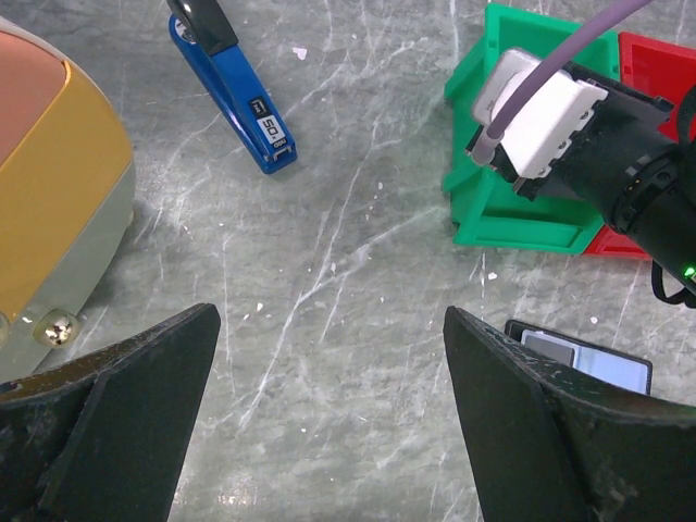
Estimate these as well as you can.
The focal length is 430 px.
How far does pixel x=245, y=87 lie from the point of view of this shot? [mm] 311 mm
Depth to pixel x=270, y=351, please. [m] 0.334 m
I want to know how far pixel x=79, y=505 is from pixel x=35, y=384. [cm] 2.4 cm
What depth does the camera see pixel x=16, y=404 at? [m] 0.063 m
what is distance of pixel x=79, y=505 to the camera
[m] 0.078 m
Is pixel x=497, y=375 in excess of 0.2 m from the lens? Nope
